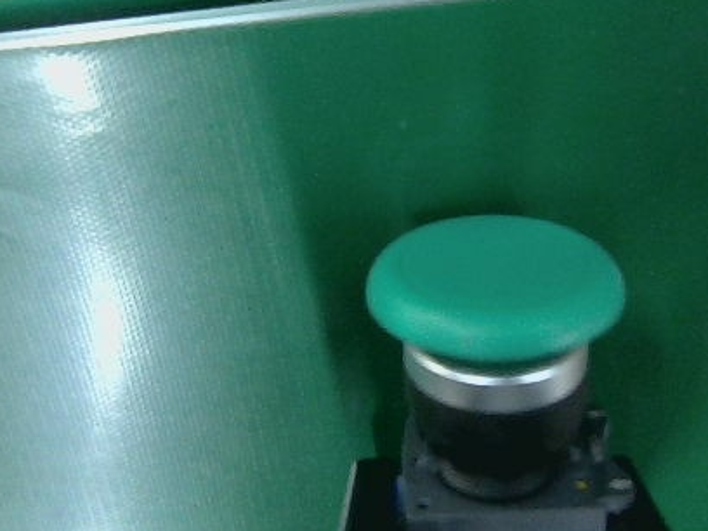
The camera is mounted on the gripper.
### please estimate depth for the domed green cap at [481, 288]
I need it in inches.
4.9 inches.

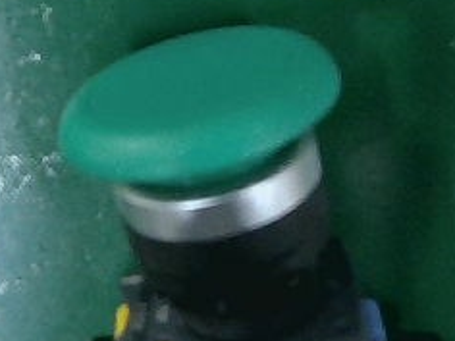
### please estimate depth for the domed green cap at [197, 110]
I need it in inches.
4.5 inches.

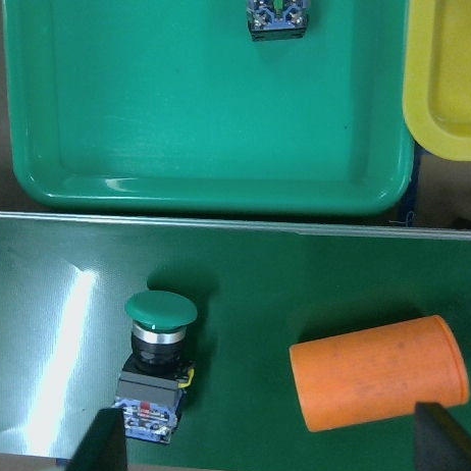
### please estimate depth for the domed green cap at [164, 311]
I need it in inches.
10.0 inches.

